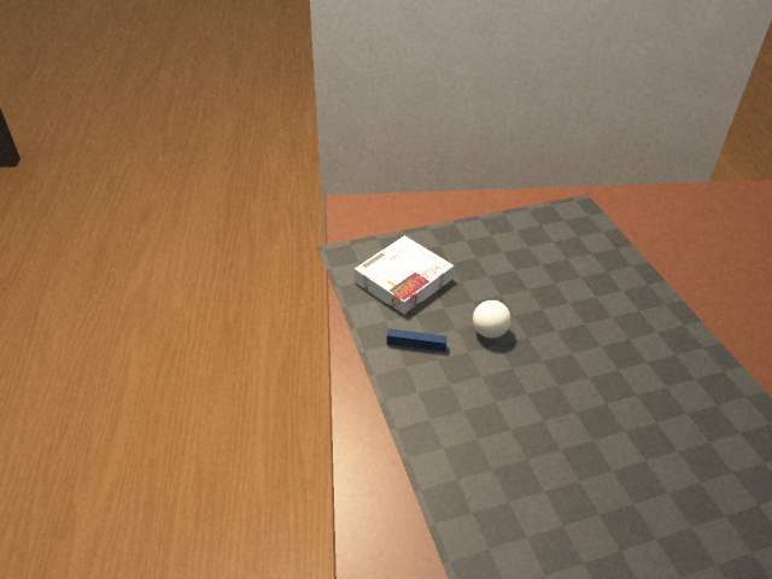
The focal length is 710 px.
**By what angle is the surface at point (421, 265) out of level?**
About 0 deg

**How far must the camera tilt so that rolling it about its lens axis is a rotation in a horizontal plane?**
About 47 deg

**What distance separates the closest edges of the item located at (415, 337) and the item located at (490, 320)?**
About 3.2 cm

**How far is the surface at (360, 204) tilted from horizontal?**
About 0 deg

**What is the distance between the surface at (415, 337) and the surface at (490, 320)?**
About 7.9 cm

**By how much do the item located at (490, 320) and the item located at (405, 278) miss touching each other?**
About 6.3 cm

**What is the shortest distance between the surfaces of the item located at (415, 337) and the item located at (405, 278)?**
About 3.4 cm

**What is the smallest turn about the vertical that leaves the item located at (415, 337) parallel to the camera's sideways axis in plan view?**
About 10 deg

